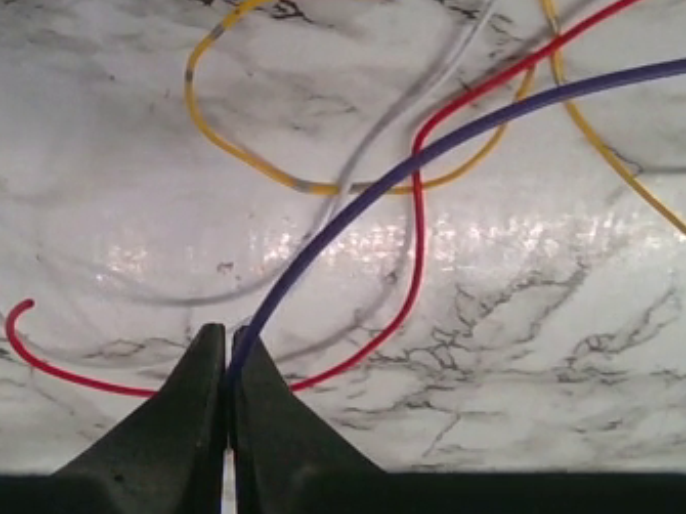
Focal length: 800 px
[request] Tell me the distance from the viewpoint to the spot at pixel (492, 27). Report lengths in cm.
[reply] ~16.3 cm
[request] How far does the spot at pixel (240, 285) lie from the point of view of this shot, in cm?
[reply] ~18.8 cm
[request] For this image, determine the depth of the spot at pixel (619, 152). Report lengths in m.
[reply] ~0.181 m
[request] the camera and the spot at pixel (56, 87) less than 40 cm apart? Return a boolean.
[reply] true
